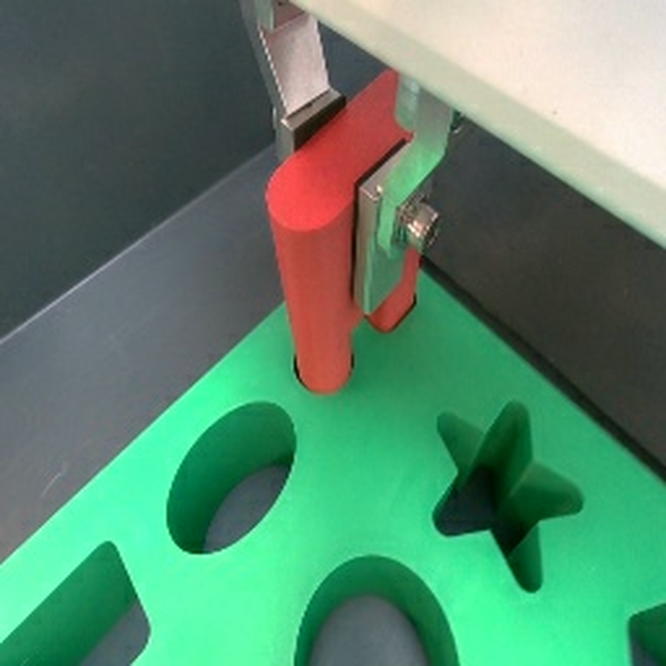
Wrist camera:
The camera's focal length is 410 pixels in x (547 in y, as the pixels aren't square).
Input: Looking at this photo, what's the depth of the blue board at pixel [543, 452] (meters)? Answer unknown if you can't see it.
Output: unknown
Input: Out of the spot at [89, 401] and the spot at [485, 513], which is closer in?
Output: the spot at [485, 513]
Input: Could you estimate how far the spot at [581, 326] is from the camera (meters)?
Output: 0.217 m
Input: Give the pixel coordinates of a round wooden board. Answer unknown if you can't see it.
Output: unknown
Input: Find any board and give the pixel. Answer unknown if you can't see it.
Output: [310, 534]
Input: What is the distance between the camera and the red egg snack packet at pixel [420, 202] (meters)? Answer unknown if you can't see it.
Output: unknown
